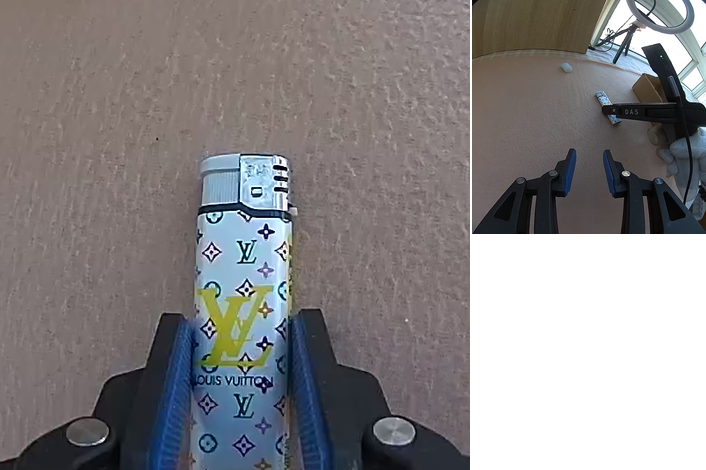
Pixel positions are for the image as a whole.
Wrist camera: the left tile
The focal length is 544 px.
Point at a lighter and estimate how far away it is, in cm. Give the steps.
Position in the image: (244, 327)
Opposite edges: (193, 324), (286, 326)
Size in the image = √((286 - 193)² + (326 - 324)²) = 93 px
Physical size ≈ 2.1 cm
Depth = focal length × physical size / size in the image = 544 × 2.1 / 93 = 12.3 cm
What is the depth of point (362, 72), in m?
0.148
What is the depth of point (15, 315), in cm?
14.3
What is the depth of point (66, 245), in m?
0.147
